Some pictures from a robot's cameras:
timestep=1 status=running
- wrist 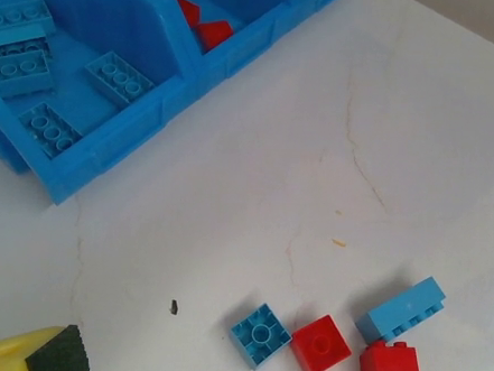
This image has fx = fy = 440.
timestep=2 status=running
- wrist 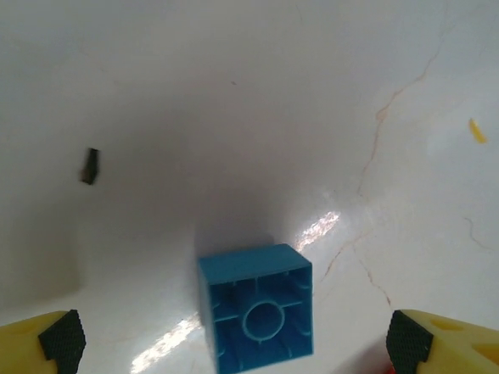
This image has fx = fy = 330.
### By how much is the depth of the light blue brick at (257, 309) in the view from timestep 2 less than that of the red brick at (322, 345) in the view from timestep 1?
20.7 cm

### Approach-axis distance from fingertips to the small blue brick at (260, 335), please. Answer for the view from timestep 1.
Roughly 16.7 cm

